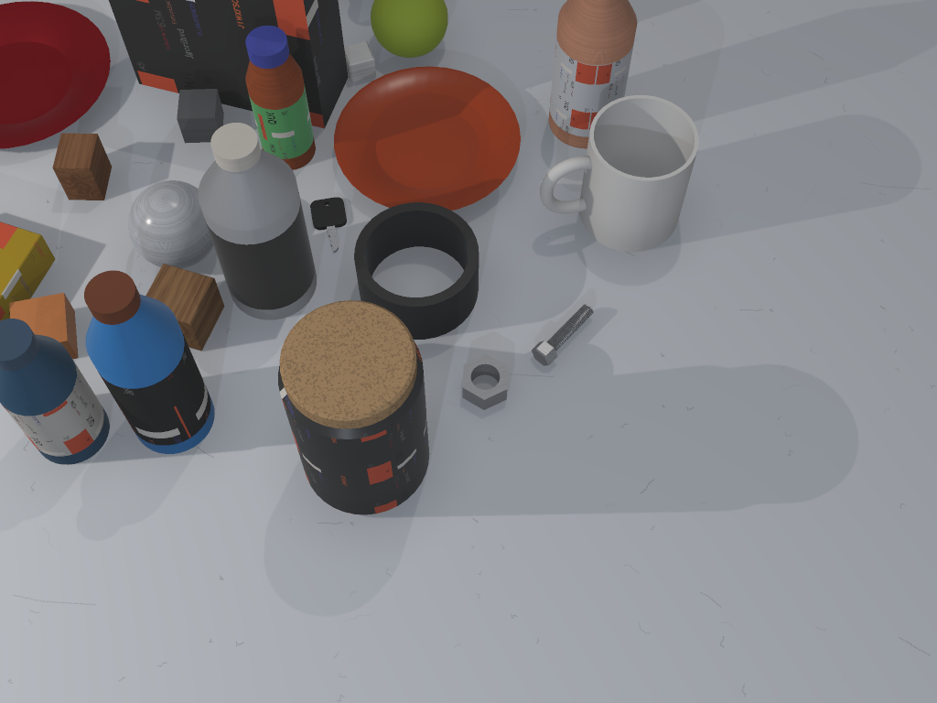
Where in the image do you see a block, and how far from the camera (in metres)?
[189,301], 0.831 metres

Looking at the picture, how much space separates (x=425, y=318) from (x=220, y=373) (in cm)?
15.6

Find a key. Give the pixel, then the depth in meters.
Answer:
(328, 217), 0.912 meters

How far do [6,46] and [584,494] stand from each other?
2.073ft

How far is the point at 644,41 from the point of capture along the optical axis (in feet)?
3.301

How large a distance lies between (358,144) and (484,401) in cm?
25.5

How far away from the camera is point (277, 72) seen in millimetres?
849

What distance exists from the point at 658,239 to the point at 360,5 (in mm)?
354

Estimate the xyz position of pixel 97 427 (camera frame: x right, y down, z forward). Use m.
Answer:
(-0.258, 0.053, 0.803)

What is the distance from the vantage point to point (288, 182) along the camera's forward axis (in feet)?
2.549

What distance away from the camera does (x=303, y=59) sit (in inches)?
35.06

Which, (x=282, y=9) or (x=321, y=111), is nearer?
(x=282, y=9)

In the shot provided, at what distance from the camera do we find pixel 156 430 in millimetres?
783

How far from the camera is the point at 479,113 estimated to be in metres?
0.955

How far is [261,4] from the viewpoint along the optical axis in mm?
850

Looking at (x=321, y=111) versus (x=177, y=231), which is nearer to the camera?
(x=177, y=231)

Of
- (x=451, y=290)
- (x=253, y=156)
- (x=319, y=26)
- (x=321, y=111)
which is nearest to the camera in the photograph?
(x=253, y=156)

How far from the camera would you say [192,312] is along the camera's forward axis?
2.711 ft

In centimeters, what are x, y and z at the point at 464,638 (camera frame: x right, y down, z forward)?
(-0.3, 18.8, 75.5)
